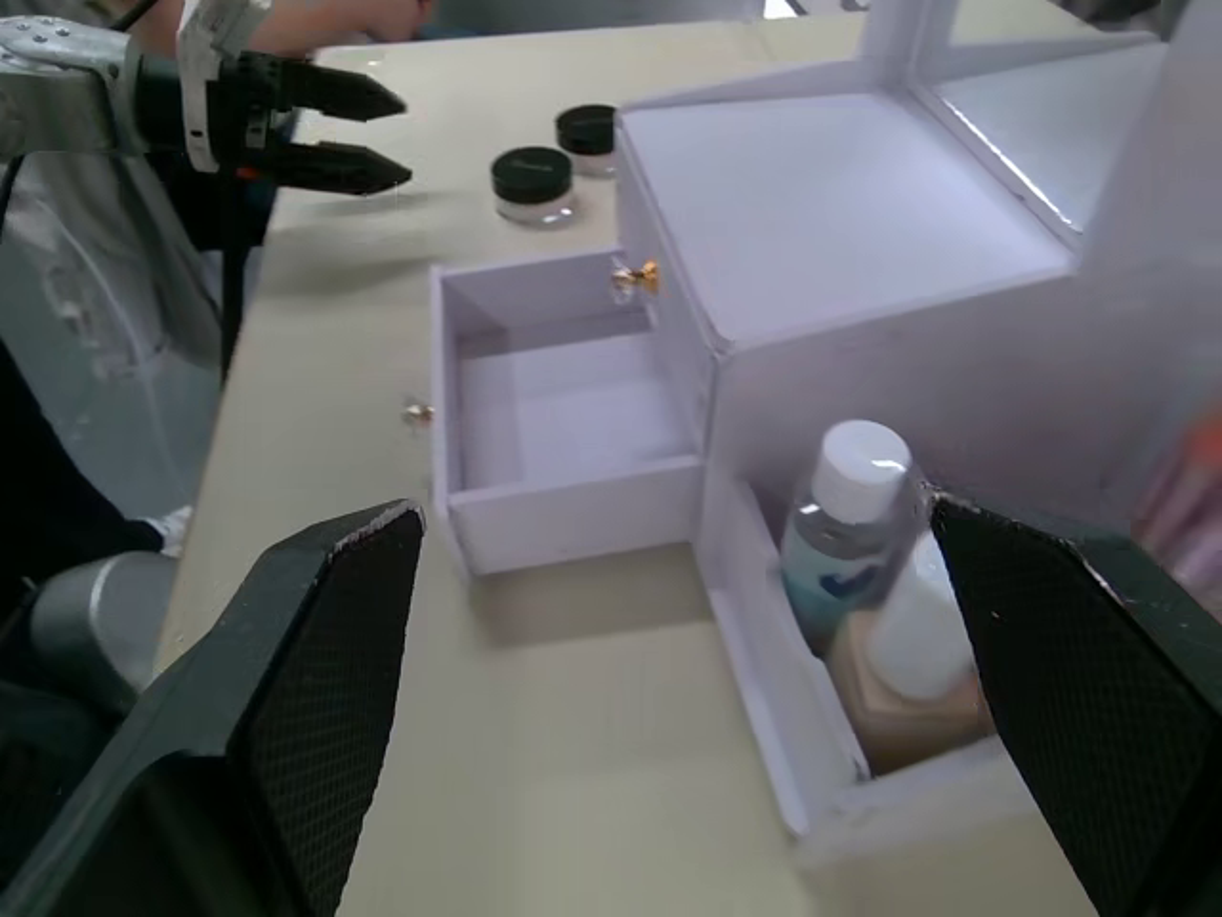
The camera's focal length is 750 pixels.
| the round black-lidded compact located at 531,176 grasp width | 0.049 m |
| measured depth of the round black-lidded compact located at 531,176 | 0.470 m |
